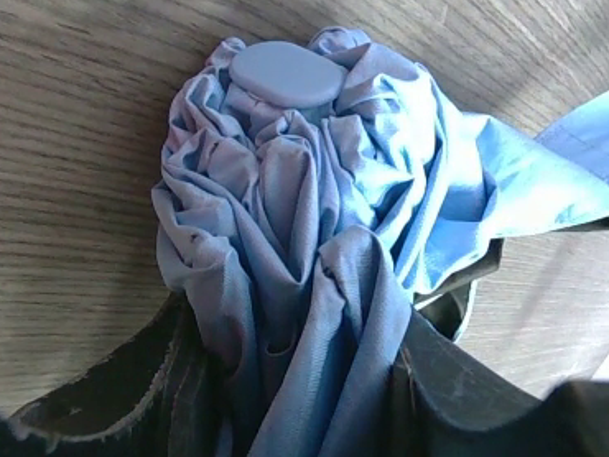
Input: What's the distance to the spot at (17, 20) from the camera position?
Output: Around 3.7 inches.
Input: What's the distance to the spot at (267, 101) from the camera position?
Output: Around 4.2 inches.
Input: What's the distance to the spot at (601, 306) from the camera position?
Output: Around 19.4 inches.
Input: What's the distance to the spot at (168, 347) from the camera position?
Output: Around 3.8 inches.
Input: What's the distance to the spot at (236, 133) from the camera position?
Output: Around 4.2 inches.
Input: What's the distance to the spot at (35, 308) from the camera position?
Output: Around 5.0 inches.
